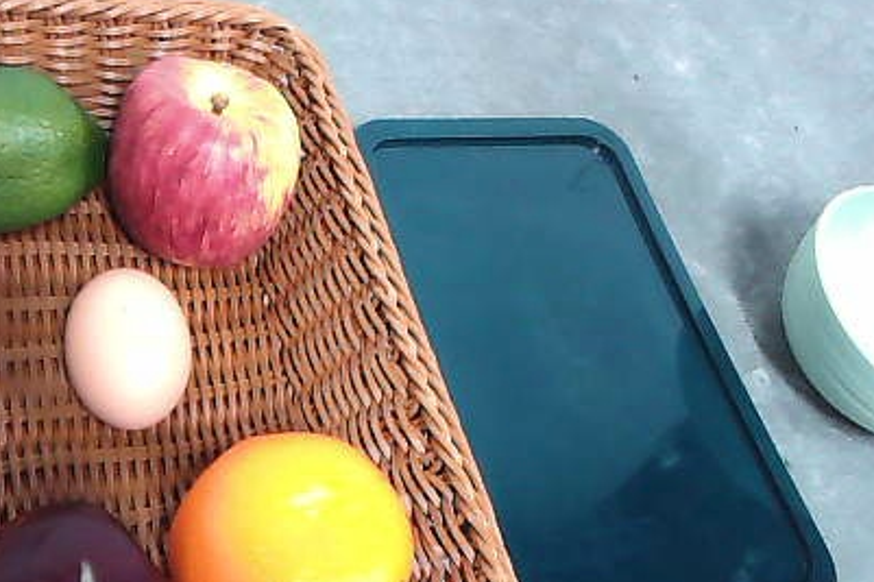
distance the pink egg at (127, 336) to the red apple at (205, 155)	7.0 cm
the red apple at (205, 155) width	6.8 cm
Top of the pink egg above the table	5.1 cm
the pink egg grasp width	4.2 cm
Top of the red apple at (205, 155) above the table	8.3 cm
